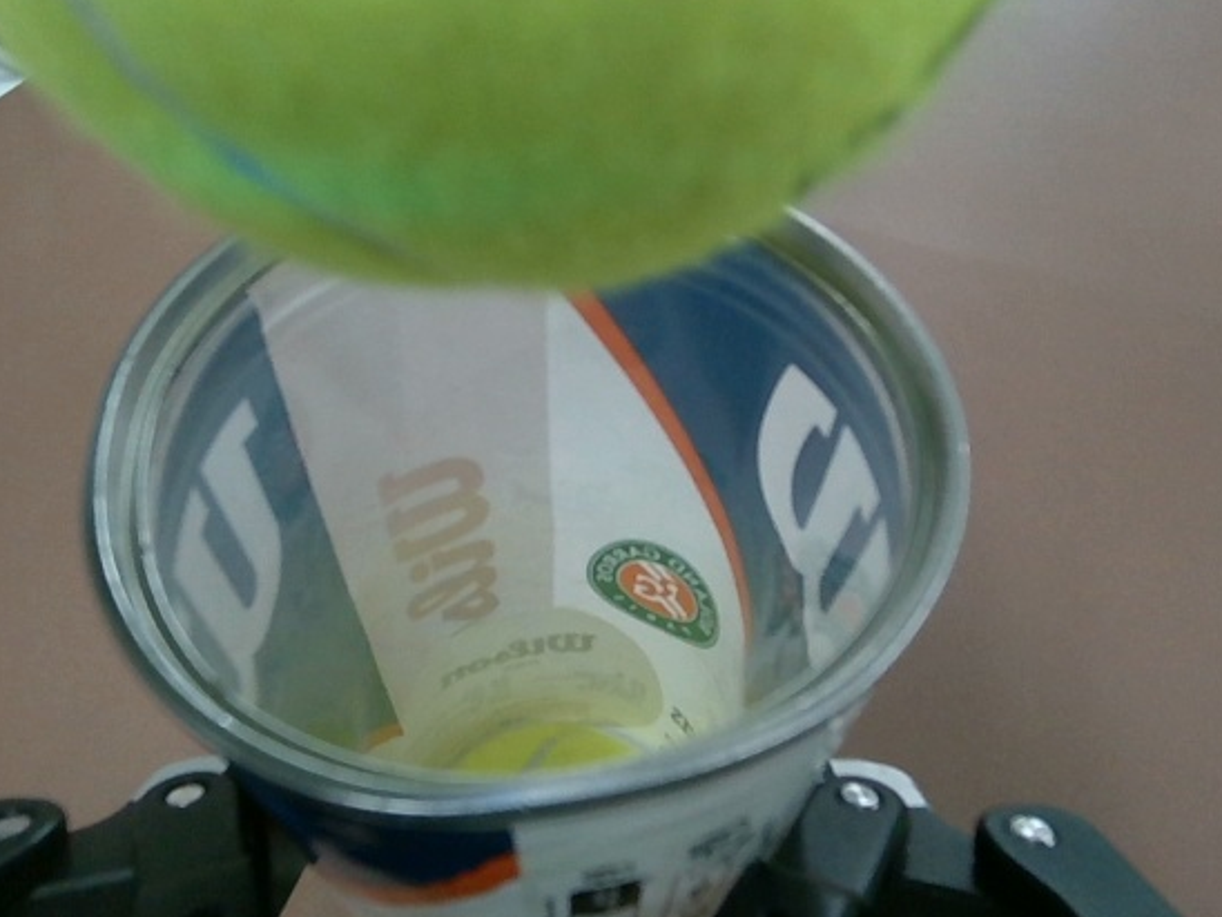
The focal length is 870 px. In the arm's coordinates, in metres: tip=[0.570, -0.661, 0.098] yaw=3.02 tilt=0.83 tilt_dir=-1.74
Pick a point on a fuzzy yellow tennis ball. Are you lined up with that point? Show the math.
Fuzzy yellow tennis ball: at (418, 72)
Spot straight below the gripper: (550, 871)
Error right in the image ≈ -0.010 m
Error up in the image ≈ 0.009 m
Image right, in the arm's axes = (cos(yaw), sin(yaw)) = (cos(3.02), sin(3.02)) = (-0.993, 0.121)
Image up, in the arm's axes = (-sin(yaw), cos(yaw)) = (-0.121, -0.993)
Move = error right × image right + error up × image up = -0.010 × (-0.993, 0.121) + 0.009 × (-0.121, -0.993) = (0.009, -0.010) m
Goal = tip + move = (0.570, -0.661) + (0.009, -0.010) = (0.579, -0.671) m
Length of the move = √(0.009² + (-0.010)²) = 0.013 m
Lined up (within 0.02 m)? 0.013 < 0.02, so yes
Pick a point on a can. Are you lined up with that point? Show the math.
Can: at (531, 587)
Spot straight below the gripper: (550, 871)
Error right in the image ≈ -0.004 m
Error up in the image ≈ 0.040 m
Image right, in the arm's axes = (cos(yaw), sin(yaw)) = (cos(3.02), sin(3.02)) = (-0.993, 0.121)
Image up, in the arm's axes = (-sin(yaw), cos(yaw)) = (-0.121, -0.993)
Move = error right × image right + error up × image up = -0.004 × (-0.993, 0.121) + 0.040 × (-0.121, -0.993) = (-0.001, -0.040) m
Goal = tip + move = (0.570, -0.661) + (-0.001, -0.040) = (0.569, -0.701) m
Length of the move = √((-0.001)² + (-0.040)²) = 0.040 m
Lined up (within 0.02 m)? 0.040 ≥ 0.02, so no
